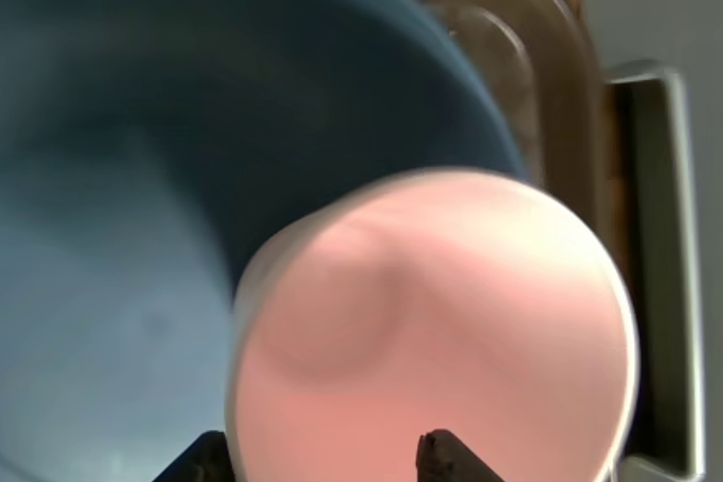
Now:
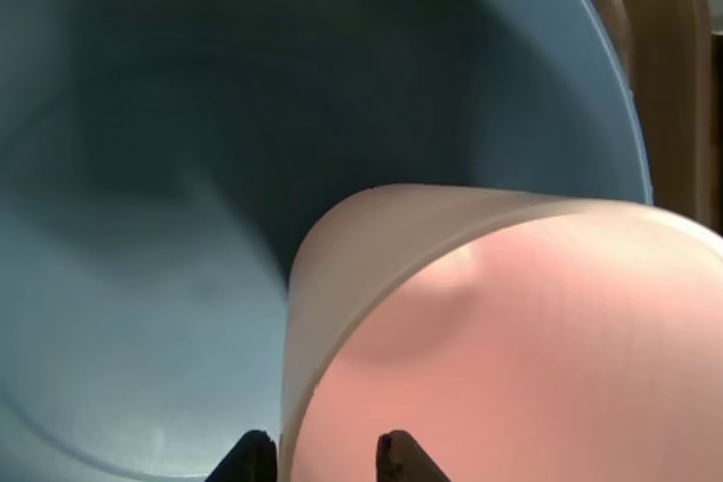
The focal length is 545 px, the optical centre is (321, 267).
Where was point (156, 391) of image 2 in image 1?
[111, 417]
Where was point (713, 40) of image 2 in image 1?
[607, 88]
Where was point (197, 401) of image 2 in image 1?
[150, 425]
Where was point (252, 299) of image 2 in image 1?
[199, 329]
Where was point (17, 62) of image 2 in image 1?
out of view
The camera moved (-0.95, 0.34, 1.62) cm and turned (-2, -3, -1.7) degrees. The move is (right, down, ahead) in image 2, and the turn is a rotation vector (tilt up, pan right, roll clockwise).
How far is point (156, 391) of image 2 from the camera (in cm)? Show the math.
In image 1: (111, 417)
Lens distortion: small
With the camera's turn undone = (111, 417) rotated by (2, 3, 1.7) degrees = (141, 388)
Disparity in x = 141 - 156 = -15 px
Pixels from centre = 141 - 321 = -180 px
Depth = (focal length × move right - pixels from centre × move ahead) / disparity = (545 × (-0.95) - (-180) × 1.62) / (-15) = (-517.75 - (-291.6)) / (-15) = -226.15 / (-15) = 15.1 cm
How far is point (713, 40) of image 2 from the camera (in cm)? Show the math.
In image 1: (607, 88)
Lens distortion: small
With the camera's turn undone = (607, 88) rotated by (2, 3, 1.7) degrees = (654, 70)
Disparity in x = 654 - 713 = -59 px
Pixels from centre = 654 - 321 = 333 px
Depth = (focal length × move right - pixels from centre × move ahead) / disparity = (545 × (-0.95) - 333 × 1.62) / (-59) = (-517.75 - 539.46) / (-59) = -1057.21 / (-59) = 17.9 cm
